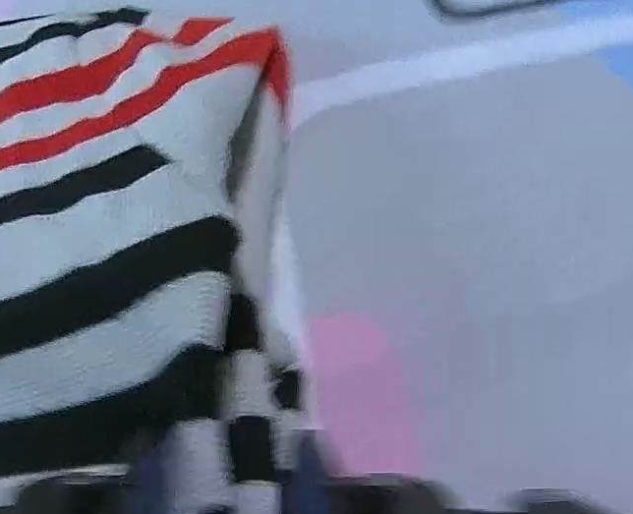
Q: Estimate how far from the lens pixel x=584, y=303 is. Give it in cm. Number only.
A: 21.2
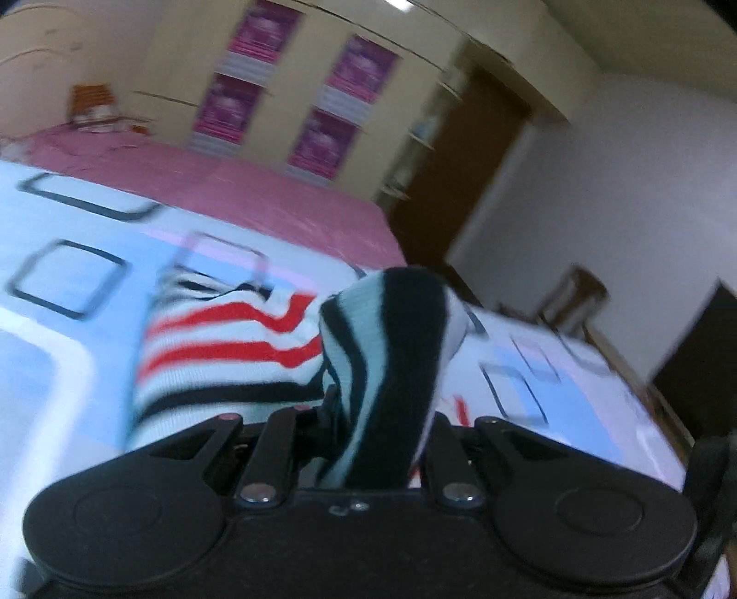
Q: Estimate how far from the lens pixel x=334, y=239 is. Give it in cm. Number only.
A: 125.8
